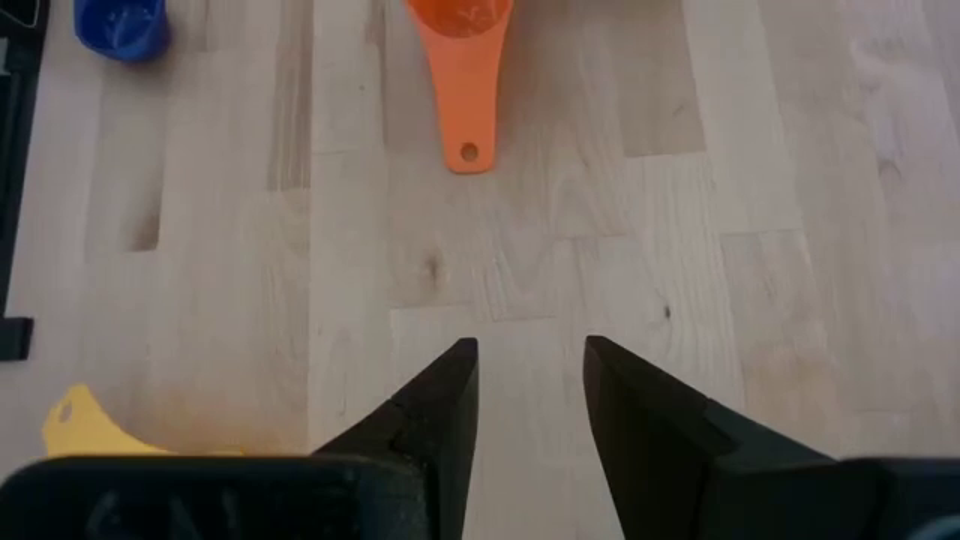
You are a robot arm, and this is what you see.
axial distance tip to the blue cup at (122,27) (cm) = 24.9
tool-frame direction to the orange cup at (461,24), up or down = up
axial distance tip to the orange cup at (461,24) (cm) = 23.7
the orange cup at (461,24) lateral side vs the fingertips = left
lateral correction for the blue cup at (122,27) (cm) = left: 24.4
